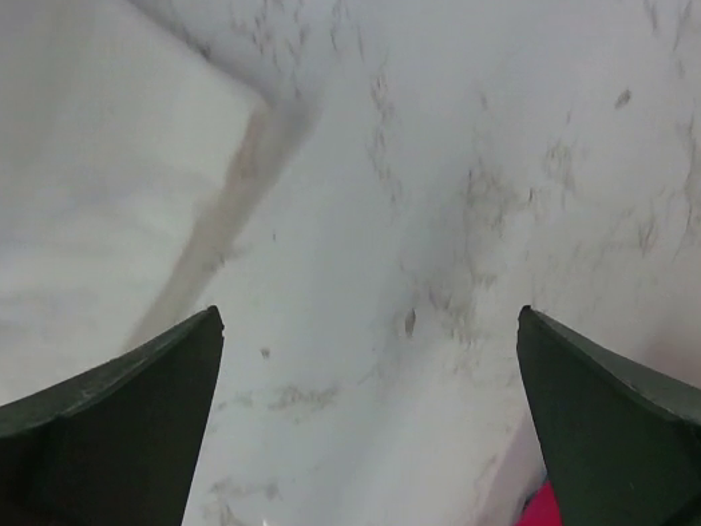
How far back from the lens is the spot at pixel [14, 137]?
275 millimetres

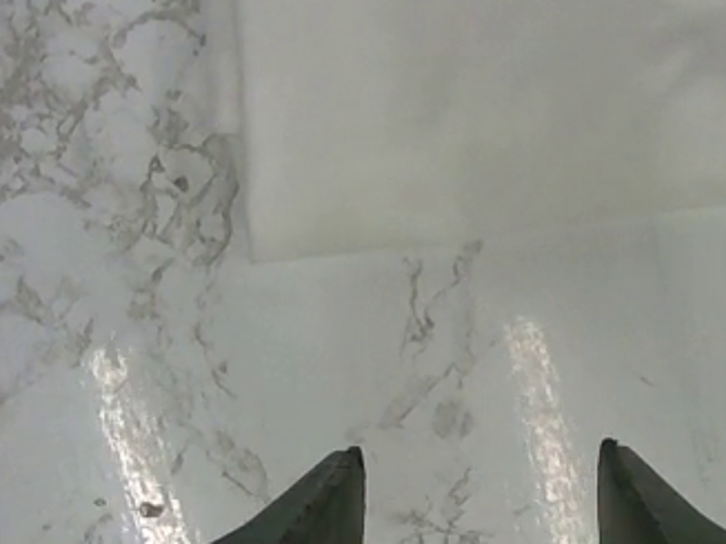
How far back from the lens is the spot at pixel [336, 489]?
122 millimetres

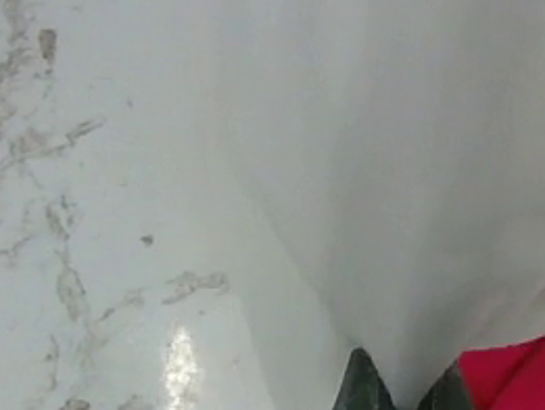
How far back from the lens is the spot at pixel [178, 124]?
395 millimetres

